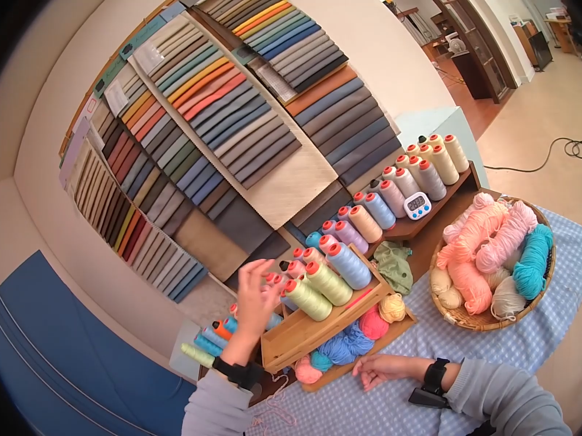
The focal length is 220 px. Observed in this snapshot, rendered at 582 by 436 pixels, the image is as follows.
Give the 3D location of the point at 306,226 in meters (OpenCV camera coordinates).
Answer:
(0.045, 0.026, 0.649)

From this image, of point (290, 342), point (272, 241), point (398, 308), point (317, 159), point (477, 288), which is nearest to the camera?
point (477, 288)

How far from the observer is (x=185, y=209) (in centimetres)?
55.8

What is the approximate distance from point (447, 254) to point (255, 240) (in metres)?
0.477

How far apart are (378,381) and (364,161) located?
1.827ft

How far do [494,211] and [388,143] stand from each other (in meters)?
0.360

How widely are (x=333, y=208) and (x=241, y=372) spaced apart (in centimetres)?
48.7

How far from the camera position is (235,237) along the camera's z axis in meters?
0.595

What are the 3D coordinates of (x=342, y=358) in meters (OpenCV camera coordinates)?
(0.110, 0.310, 0.412)

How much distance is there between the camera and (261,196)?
21.71 inches

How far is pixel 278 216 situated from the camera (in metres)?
0.582

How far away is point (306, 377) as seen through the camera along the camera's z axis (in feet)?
1.368

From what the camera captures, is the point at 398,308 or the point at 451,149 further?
the point at 451,149

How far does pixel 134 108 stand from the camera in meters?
0.429

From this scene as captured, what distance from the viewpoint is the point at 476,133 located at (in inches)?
56.49

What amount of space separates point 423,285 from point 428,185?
251 mm

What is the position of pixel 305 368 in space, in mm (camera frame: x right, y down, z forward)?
(29, 347, 431)

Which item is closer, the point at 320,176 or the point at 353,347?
the point at 353,347

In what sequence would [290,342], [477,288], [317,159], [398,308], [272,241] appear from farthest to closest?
[272,241], [317,159], [290,342], [398,308], [477,288]

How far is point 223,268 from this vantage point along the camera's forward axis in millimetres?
629

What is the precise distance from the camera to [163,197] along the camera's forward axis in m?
0.542

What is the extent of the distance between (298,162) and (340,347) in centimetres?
45.3
